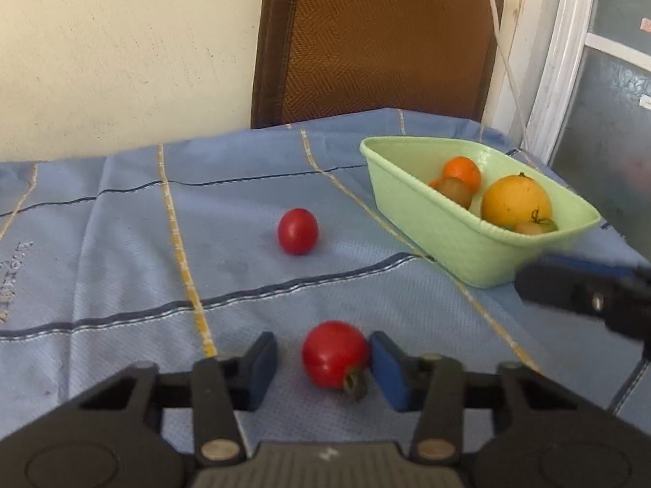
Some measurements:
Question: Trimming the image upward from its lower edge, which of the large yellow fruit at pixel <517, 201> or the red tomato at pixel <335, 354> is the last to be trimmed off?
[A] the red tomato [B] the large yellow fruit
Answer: B

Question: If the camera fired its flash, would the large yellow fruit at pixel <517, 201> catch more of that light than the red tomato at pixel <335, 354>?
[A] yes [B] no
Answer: B

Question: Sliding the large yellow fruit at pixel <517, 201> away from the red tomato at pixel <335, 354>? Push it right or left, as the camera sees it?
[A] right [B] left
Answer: A

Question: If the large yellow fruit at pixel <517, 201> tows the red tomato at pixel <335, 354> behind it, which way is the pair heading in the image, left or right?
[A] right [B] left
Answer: A

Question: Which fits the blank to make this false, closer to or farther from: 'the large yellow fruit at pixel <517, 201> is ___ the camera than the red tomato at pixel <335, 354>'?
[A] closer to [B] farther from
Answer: A

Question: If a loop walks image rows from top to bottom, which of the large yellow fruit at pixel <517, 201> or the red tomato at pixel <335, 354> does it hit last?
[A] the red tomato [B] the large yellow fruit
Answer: A

